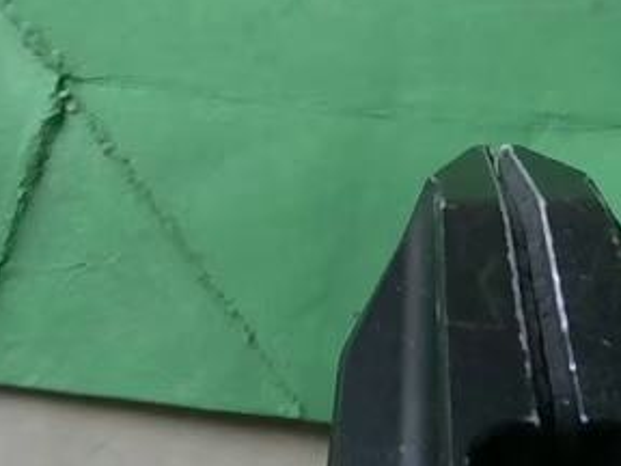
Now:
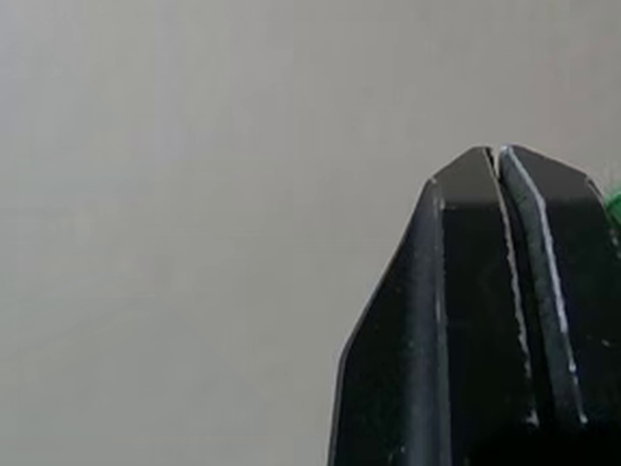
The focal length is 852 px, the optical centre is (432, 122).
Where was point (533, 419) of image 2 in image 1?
on the gripper
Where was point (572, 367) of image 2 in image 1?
on the gripper
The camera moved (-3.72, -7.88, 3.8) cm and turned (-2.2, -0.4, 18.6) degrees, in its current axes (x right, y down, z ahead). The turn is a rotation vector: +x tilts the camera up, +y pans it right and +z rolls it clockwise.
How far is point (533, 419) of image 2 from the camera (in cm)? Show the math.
In image 1: it moves with the camera, so can't triangulate
Estimated depth ≈ 5.9 cm
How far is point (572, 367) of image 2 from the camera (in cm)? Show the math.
In image 1: it moves with the camera, so can't triangulate
Estimated depth ≈ 6.1 cm
